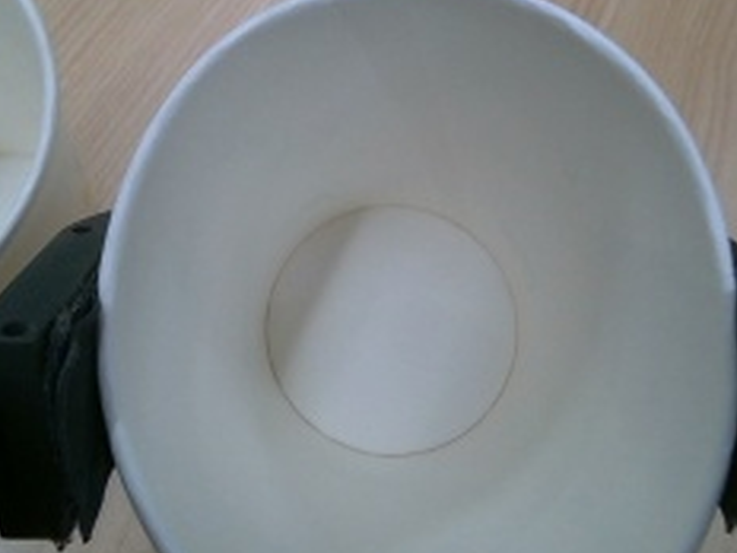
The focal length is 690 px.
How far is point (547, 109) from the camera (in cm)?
8.8
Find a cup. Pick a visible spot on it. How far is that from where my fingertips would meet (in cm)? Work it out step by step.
Where the fingertips would meet: at (372, 257), depth: about 11.2 cm
Cup: at (420, 348), depth: about 13.1 cm
Ahead = object depth - fingertip depth = 13.1 - 11.2 = 1.9 cm
Right of the fingertips: about 1.1 cm
Down from the fingertips: about 1.7 cm
Straight-line distance = sqrt(ahead^2 + right^2 + down^2) = sqrt(1.9^2 + 1.1^2 + 1.7^2) = 2.8 cm
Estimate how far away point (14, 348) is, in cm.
6.6
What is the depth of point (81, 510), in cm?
7.3
